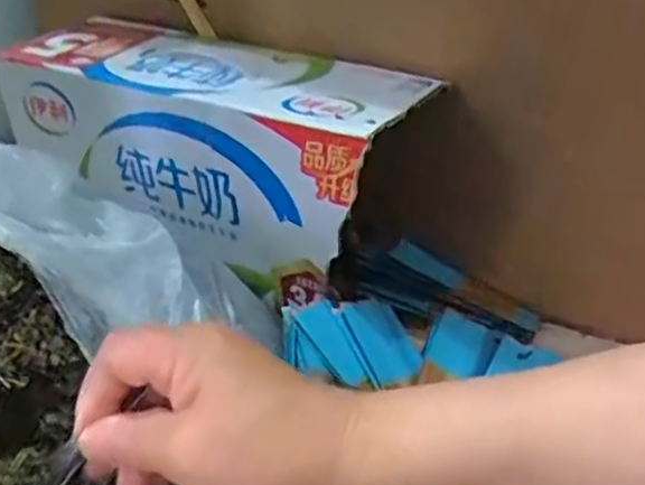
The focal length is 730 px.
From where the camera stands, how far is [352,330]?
0.48 m

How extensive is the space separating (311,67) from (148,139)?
0.432 feet

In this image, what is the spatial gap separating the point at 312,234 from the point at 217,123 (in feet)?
0.32

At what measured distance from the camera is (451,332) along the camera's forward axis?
51.7 centimetres

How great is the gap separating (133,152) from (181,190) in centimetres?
5.0

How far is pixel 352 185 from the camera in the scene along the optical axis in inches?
17.62

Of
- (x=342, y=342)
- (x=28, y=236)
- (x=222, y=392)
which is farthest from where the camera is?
(x=342, y=342)

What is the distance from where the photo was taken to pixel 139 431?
28.1 centimetres

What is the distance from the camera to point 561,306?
673 mm

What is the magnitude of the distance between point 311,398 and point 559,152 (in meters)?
0.39

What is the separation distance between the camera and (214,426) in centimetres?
25.7

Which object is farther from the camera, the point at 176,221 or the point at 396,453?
the point at 176,221

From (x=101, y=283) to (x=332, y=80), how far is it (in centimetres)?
22.7

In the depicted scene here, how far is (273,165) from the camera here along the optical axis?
47.9cm

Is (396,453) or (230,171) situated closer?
(396,453)

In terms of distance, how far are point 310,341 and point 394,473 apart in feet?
0.67

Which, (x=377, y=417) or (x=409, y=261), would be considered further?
(x=409, y=261)

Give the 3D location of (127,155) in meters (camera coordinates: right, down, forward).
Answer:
(-0.151, -0.067, 0.561)

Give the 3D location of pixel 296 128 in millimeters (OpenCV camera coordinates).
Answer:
(-16, -70, 448)

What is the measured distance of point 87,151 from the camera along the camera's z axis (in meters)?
0.59

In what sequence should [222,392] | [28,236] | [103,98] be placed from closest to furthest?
[222,392]
[28,236]
[103,98]

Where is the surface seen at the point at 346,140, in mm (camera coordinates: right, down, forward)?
(14, -60, 428)

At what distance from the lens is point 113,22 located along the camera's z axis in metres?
0.65
